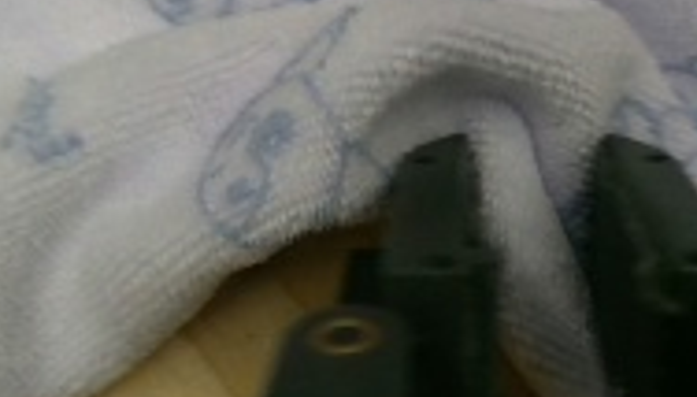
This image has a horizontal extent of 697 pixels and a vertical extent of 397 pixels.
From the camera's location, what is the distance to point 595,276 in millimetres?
91

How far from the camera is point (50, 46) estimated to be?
104mm

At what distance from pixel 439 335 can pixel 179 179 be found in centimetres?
3.8

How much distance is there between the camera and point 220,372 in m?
0.10

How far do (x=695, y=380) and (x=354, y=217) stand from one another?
41mm

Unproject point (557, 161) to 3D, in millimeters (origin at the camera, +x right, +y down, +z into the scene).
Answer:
(26, -5, 98)

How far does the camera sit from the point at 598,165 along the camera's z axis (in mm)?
92

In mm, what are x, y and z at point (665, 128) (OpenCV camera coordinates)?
(44, -10, 107)

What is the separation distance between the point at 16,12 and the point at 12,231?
29 mm

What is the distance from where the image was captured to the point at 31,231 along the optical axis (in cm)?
9.5

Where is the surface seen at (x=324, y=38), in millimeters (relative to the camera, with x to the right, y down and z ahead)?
(-3, -19, 96)

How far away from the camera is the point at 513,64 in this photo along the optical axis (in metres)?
0.09

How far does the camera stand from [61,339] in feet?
0.31

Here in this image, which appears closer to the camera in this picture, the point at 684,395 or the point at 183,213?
the point at 684,395

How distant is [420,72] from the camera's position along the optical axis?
0.09 m

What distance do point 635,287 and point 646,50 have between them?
51 millimetres

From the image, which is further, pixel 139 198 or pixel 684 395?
pixel 139 198

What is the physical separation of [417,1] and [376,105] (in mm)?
14

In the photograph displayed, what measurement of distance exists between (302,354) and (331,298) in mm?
31

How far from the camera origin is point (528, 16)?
3.72 inches
